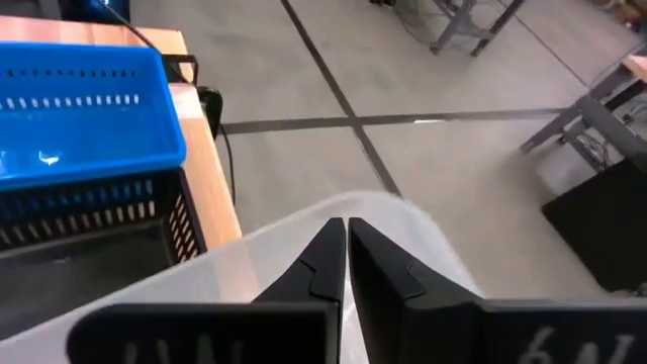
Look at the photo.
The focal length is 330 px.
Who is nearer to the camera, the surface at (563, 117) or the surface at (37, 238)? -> the surface at (37, 238)
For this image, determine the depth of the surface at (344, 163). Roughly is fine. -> about 1.8 m
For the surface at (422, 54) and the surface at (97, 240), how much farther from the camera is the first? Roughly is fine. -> about 2.7 m
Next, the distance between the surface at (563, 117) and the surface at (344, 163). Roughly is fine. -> about 1.8 m
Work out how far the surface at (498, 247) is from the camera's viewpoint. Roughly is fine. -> about 1.9 m
